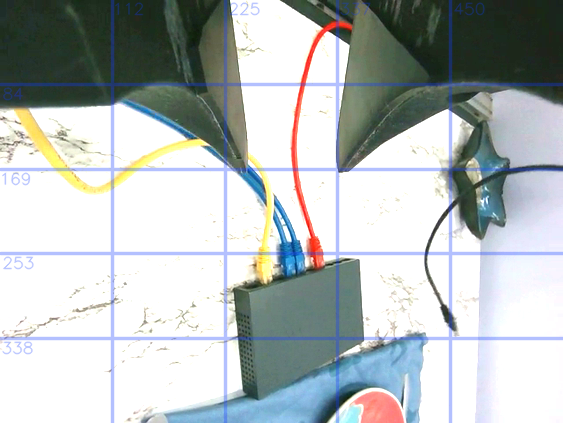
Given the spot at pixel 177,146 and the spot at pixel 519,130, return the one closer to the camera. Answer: The spot at pixel 177,146 is nearer the lens.
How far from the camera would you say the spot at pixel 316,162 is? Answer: That's 392 mm.
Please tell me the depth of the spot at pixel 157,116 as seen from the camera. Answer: I'd estimate 273 mm.
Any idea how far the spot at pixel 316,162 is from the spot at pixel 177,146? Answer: It's about 168 mm.
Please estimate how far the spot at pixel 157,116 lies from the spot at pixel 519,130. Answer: That's roughly 730 mm.
